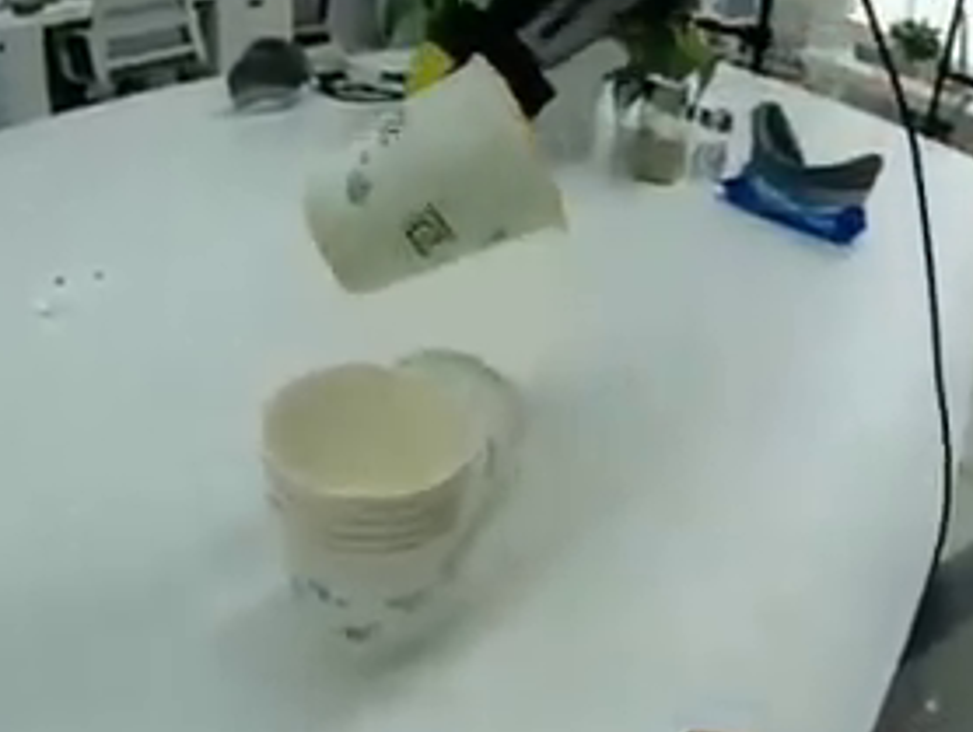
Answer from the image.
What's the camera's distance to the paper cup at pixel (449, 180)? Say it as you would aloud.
twenty-six centimetres
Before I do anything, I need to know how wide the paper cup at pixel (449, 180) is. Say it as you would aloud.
six centimetres
